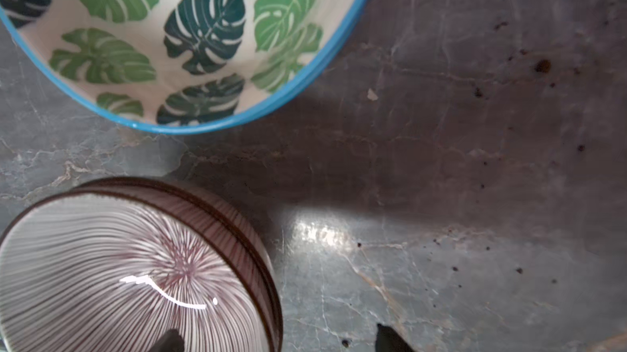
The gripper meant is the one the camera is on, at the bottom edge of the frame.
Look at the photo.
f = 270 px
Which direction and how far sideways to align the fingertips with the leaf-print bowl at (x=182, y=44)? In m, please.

0.041 left

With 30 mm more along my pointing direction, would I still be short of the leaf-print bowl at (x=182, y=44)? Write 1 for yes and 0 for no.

1

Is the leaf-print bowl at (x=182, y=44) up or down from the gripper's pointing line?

up

